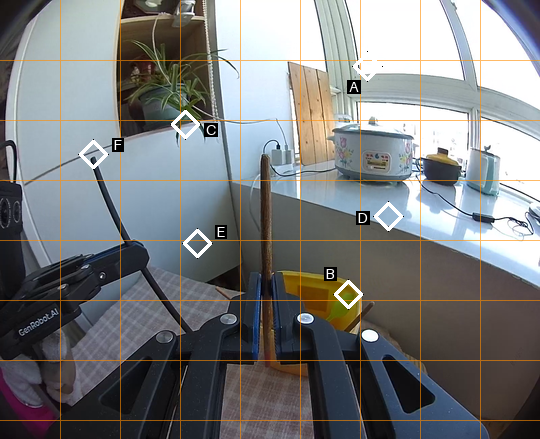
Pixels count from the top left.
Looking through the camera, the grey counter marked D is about 33.4 cm away.
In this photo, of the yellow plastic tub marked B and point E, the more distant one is point E.
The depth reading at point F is 35.5 cm.
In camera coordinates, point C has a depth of 50.2 cm.
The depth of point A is 73.7 cm.
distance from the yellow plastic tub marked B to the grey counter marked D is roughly 17.4 cm
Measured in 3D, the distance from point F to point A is 119.5 cm.
